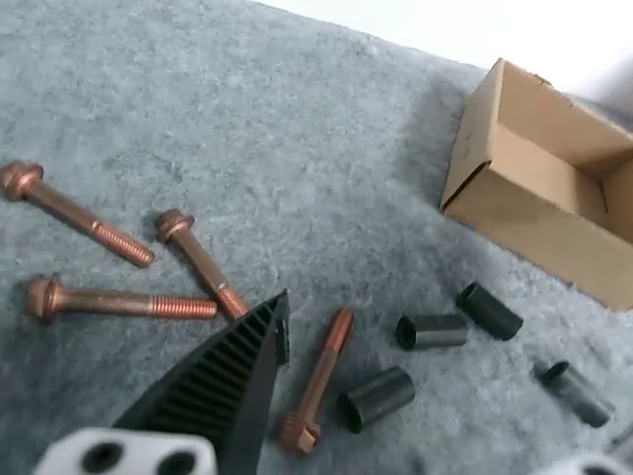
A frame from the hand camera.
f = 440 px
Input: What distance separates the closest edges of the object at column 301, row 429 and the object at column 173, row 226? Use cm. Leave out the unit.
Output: 3.9
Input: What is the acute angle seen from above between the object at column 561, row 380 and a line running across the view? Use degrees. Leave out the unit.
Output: 46
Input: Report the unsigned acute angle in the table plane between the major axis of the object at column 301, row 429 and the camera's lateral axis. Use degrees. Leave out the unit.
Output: 64
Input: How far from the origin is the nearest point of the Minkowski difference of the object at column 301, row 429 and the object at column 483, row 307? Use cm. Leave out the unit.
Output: 7.1
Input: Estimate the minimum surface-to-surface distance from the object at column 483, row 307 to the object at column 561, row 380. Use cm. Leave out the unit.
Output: 2.6
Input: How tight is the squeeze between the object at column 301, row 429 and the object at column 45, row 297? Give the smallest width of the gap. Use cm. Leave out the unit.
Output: 5.0
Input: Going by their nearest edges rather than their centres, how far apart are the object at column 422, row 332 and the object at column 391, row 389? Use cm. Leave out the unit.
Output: 1.9
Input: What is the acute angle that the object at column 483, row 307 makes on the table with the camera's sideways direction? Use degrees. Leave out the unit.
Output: 39
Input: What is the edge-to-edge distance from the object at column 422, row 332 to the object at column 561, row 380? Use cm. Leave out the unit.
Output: 5.6
